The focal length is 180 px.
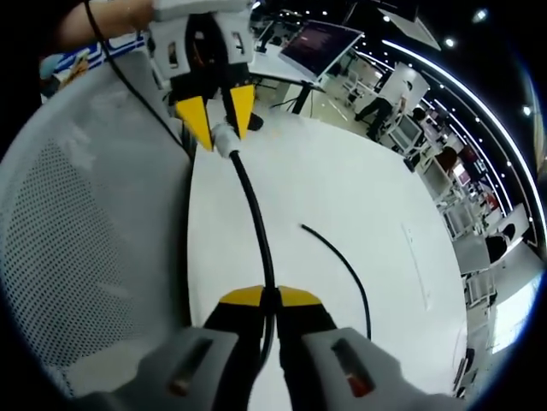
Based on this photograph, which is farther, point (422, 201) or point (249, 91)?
point (422, 201)

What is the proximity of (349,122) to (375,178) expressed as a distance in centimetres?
326.2

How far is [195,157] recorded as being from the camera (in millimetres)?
327

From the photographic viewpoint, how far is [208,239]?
0.826 ft

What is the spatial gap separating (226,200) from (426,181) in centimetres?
242.3

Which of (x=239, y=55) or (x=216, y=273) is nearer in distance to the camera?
(x=239, y=55)

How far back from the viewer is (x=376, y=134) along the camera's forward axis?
300.2cm

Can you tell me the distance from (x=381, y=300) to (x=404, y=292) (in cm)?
10.5

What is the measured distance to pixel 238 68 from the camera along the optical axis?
0.360 feet

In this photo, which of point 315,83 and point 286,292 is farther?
point 315,83

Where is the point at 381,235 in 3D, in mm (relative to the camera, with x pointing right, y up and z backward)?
(273, -71, -392)

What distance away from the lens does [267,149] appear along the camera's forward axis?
0.412m

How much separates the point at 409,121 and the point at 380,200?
2515 millimetres

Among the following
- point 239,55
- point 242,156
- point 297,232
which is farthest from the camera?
point 242,156

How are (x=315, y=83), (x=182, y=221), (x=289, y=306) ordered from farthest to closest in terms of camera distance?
(x=315, y=83) > (x=182, y=221) > (x=289, y=306)

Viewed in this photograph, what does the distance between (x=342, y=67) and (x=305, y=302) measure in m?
6.066

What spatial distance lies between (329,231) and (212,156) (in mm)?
279

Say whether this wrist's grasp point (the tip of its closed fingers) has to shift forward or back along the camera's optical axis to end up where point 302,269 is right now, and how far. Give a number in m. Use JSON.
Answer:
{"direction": "forward", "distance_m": 0.152}

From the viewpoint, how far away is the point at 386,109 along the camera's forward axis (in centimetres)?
261.9

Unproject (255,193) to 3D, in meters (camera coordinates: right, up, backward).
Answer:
(-0.032, 0.027, -0.328)

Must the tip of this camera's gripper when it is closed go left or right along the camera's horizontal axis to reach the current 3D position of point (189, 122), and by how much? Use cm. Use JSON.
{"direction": "left", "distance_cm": 6.6}

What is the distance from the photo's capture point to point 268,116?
0.512 m

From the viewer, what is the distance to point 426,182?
5.345ft

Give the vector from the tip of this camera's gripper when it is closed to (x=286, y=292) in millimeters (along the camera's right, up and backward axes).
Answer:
(4, 10, 24)

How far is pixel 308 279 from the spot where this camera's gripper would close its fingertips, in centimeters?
16.3

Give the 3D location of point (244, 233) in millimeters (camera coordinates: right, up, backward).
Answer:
(-45, -40, -278)

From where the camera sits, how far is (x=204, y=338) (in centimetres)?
4.8
